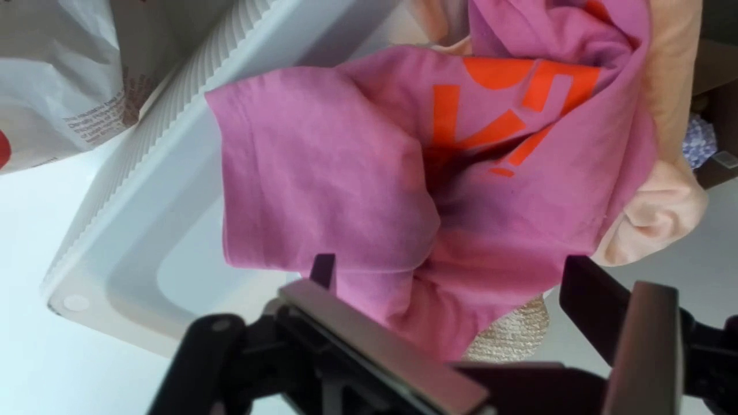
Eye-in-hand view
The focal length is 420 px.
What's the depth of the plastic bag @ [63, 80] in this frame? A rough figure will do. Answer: I'd say 0.23 m.
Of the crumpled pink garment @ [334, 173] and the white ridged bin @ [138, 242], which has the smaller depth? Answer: The nearer one is the crumpled pink garment.
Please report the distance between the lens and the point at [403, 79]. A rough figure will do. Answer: Close to 0.19 m.
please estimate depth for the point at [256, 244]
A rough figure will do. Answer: It's roughly 0.19 m from the lens.
